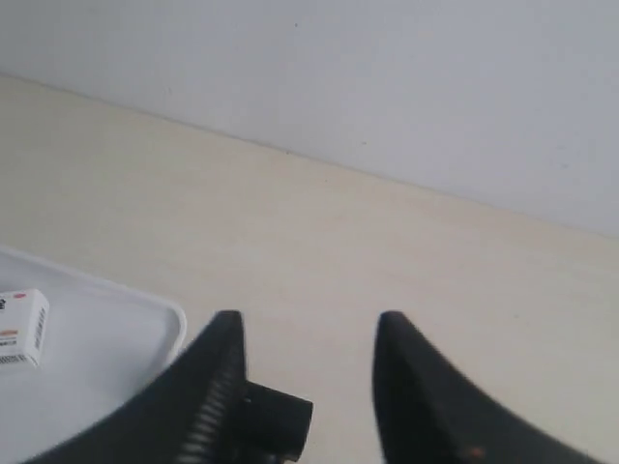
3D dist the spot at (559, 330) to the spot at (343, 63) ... 33.5 cm.
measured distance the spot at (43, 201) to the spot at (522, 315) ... 51.5 cm.
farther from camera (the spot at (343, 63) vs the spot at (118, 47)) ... The spot at (118, 47).
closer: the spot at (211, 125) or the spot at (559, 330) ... The spot at (559, 330).
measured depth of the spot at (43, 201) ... 52.6 cm.
